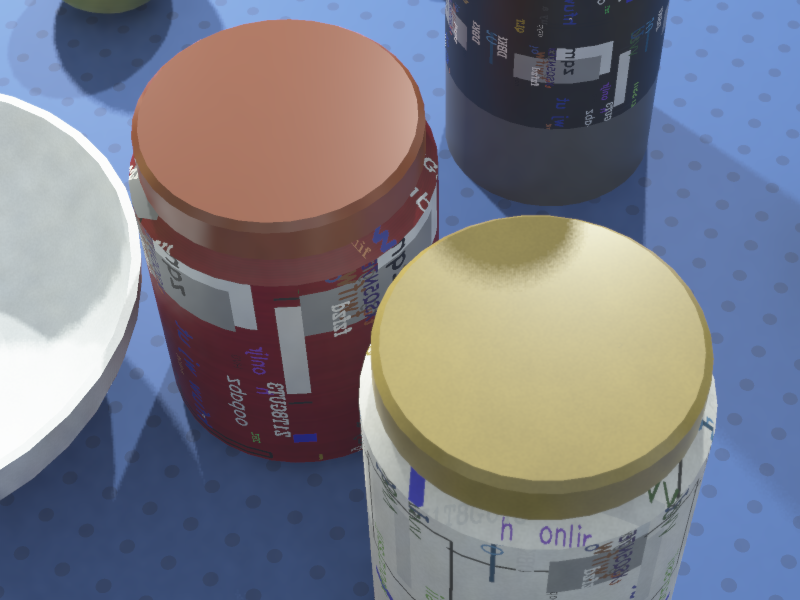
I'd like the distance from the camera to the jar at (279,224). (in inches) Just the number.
15.7
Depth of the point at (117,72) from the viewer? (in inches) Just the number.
23.6
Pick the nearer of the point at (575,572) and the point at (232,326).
point at (575,572)
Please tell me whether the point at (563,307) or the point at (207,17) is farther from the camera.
point at (207,17)
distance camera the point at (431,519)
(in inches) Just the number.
13.2
